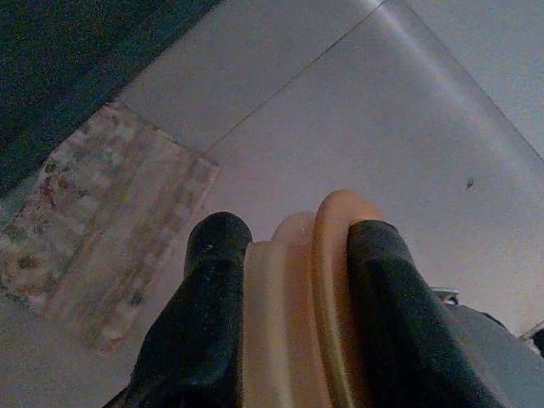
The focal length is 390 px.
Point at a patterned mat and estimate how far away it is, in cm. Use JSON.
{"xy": [102, 225], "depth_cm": 72.8}
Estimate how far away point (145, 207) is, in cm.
71.9
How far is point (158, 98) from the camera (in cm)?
71.5
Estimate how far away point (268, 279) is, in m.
0.078
